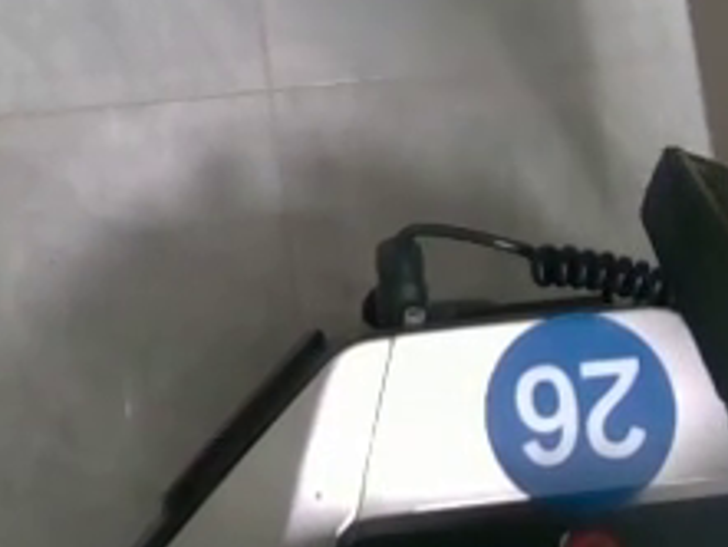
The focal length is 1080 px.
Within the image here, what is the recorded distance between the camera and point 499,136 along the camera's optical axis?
2.597 ft

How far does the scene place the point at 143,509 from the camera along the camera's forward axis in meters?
0.72

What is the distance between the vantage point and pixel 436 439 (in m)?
0.54

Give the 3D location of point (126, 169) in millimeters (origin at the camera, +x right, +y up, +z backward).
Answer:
(-166, 72, -723)

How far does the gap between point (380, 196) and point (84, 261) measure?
214 millimetres

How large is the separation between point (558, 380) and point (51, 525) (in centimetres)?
36.3

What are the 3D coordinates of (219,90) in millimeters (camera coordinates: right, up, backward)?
(-104, 129, -741)

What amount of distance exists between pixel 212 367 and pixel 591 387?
0.918ft

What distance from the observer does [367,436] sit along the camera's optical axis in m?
0.53

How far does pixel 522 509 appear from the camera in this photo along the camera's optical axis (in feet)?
1.79

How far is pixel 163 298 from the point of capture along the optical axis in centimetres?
72.7

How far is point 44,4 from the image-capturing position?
0.71m

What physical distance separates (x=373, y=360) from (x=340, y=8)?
332mm

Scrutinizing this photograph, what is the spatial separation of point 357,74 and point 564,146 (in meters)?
0.16

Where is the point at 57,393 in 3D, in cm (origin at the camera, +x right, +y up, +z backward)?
(-21.0, -8.2, -70.8)

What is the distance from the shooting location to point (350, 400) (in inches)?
20.64

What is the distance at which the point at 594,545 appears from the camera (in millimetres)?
555
